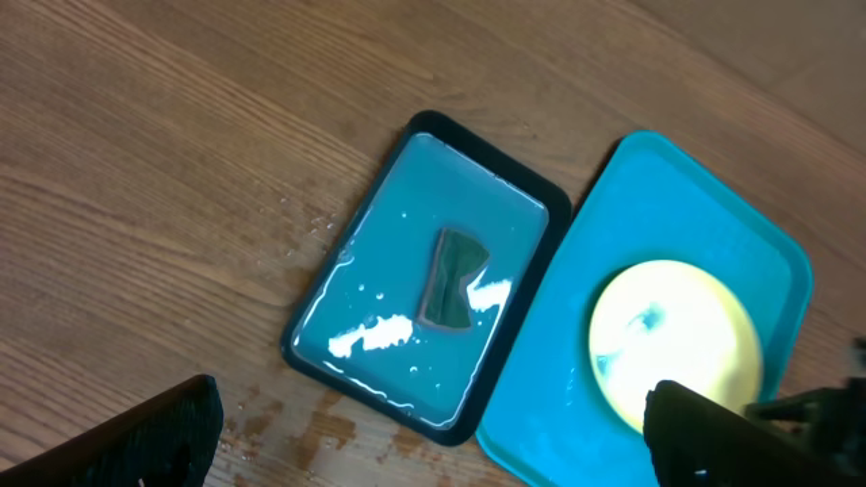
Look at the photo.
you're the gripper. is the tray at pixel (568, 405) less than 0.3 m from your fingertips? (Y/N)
N
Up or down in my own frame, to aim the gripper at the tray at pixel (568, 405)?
down
